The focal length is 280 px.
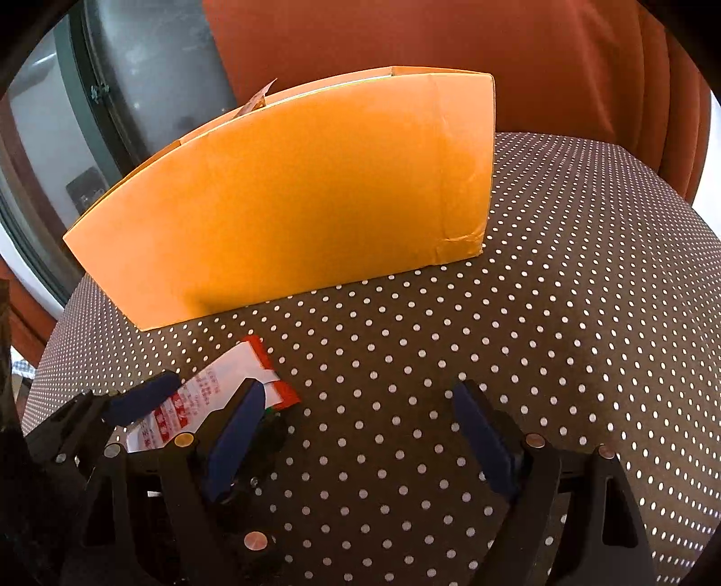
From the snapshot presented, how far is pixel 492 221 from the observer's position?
188 mm

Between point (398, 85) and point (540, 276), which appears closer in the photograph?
point (398, 85)

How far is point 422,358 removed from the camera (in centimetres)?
13.3

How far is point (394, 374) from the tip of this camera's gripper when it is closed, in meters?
0.016

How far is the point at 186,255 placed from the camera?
0.133m

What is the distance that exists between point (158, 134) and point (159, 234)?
607 millimetres

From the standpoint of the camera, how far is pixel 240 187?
0.358ft

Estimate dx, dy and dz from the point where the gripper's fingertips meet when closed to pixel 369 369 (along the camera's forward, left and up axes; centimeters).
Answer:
(0.6, -0.4, 0.6)

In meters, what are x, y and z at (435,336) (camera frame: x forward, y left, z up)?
(0.139, -0.039, -0.015)

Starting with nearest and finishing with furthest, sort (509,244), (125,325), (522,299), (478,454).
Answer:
(478,454), (522,299), (509,244), (125,325)

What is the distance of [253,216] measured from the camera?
0.401ft

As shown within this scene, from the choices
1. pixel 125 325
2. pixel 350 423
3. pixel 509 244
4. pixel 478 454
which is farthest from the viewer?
pixel 125 325

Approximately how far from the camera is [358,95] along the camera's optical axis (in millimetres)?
84

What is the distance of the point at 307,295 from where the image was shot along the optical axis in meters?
0.174

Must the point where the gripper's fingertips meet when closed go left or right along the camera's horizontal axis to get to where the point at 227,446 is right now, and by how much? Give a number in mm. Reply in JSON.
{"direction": "left", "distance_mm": 44}

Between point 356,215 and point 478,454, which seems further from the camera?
point 356,215

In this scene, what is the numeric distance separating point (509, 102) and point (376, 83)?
370 millimetres

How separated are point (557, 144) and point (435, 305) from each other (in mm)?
381

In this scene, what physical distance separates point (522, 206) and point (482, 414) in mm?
191

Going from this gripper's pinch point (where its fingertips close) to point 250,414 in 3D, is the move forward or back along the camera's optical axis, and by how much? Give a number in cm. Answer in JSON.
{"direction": "back", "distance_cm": 3.3}

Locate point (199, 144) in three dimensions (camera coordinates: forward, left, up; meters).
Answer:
(0.088, 0.068, 0.069)

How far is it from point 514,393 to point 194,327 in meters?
0.209

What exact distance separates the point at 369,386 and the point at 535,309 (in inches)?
4.01

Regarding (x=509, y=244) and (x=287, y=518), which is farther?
(x=509, y=244)

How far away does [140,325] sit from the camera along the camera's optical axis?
18.1 cm

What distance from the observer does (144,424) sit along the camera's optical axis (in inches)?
4.84

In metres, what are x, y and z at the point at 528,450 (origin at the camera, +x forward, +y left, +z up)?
(0.063, -0.050, -0.043)
